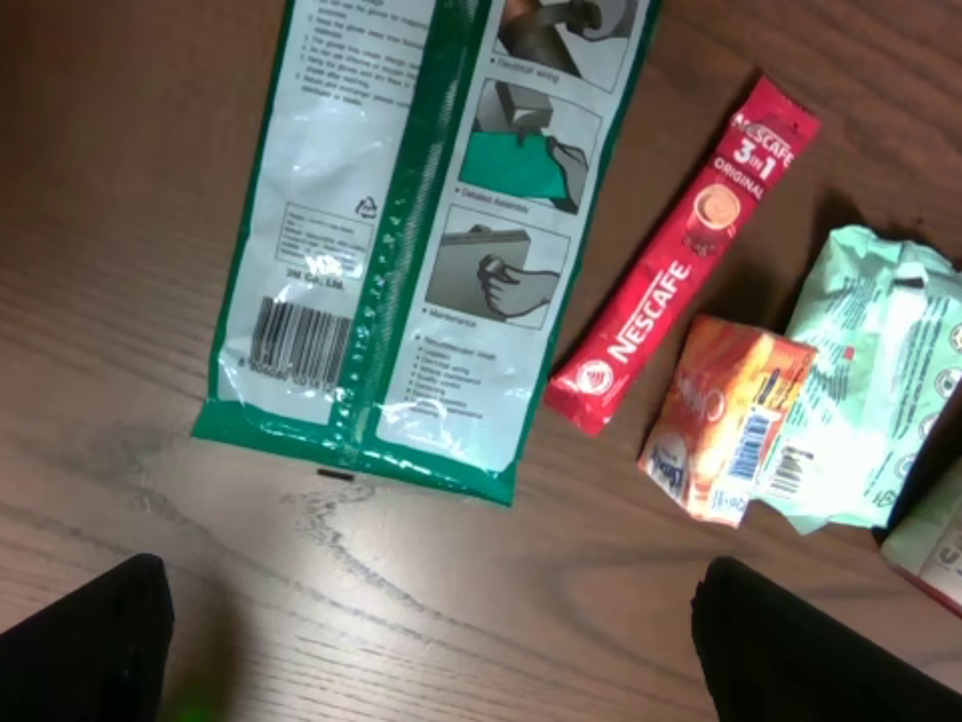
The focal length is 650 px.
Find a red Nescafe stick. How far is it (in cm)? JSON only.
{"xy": [772, 129], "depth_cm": 25.7}
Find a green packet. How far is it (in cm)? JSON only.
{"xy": [447, 101], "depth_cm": 24.1}
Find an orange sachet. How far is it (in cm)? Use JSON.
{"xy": [740, 374], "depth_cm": 23.6}
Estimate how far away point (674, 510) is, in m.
0.301
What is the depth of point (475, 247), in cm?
25.1
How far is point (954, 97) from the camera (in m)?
0.266
